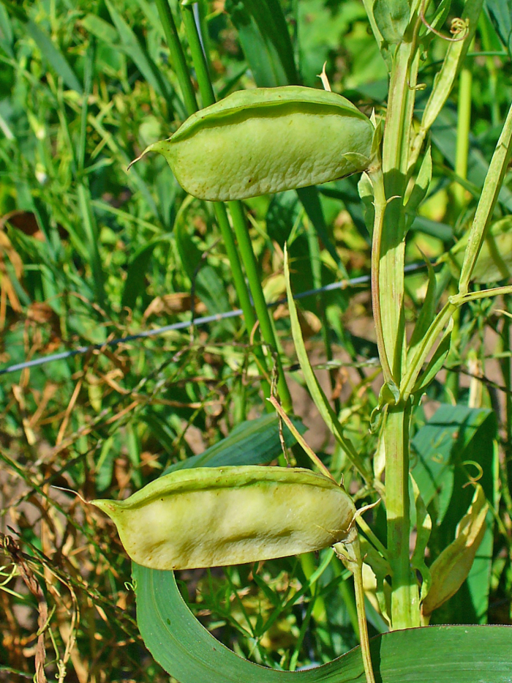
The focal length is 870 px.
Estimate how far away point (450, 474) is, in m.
0.25
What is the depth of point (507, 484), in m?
0.28
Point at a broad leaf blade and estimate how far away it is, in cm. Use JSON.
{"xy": [245, 445], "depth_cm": 21.7}
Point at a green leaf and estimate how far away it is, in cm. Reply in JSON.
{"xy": [317, 388], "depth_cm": 18.3}
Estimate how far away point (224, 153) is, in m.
0.16
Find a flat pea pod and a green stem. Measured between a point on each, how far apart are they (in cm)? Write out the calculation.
Flat pea pod: pixel (230, 516), depth ≈ 16.2 cm
Green stem: pixel (394, 329), depth ≈ 17.6 cm
Gap in the image plane ≈ 4.8 cm
Depth gap = 17.6 − 16.2 = 1.4 cm
Total distance = √(gap in the image plane² + depth gap²) = √(4.8² + 1.4²) = 5.0 cm
